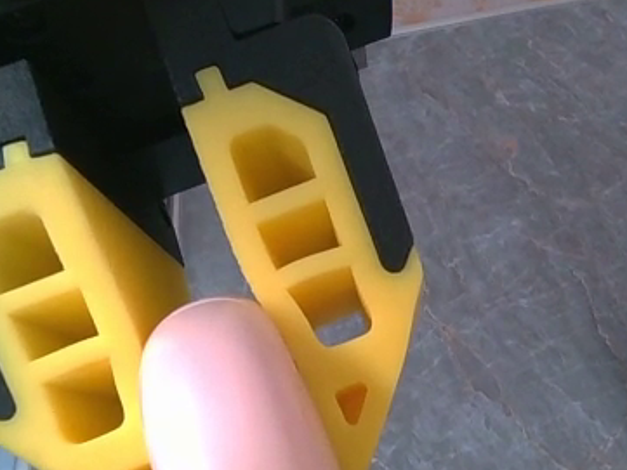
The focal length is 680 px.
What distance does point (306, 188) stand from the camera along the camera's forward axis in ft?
0.34

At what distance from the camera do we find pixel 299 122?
106 millimetres

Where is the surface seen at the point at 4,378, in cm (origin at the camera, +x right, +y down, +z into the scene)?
(-4.4, 2.1, 10.2)

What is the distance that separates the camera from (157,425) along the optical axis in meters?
0.09

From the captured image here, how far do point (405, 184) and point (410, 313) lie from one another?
1.445 ft

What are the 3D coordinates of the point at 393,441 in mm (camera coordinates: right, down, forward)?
(49, 126, 404)

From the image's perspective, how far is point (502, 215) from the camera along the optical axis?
49.7 centimetres

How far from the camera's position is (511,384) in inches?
16.17

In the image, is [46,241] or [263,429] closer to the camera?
[263,429]

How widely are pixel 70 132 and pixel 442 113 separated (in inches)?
19.55

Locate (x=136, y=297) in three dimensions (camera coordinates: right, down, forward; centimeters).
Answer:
(-2.7, 1.0, 10.9)

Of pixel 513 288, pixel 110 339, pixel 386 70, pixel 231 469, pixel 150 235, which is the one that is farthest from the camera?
pixel 386 70

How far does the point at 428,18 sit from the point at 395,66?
0.484 ft

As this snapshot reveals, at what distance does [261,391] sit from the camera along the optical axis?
8.6cm

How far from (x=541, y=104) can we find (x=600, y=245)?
0.509 feet

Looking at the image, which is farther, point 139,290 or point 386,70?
point 386,70

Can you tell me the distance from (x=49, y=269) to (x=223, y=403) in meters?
0.04

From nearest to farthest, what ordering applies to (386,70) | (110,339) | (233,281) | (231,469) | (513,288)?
(231,469)
(110,339)
(513,288)
(233,281)
(386,70)

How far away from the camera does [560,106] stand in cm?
55.8

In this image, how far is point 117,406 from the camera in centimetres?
11.4

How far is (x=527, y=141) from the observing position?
0.54 m

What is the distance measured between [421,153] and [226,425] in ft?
1.61

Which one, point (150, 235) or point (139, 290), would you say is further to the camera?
point (150, 235)
